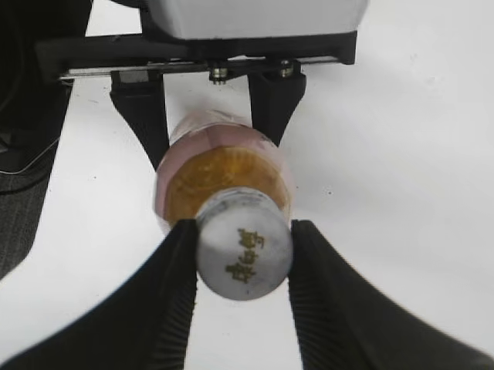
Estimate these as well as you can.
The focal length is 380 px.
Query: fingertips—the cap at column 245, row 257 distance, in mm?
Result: 16
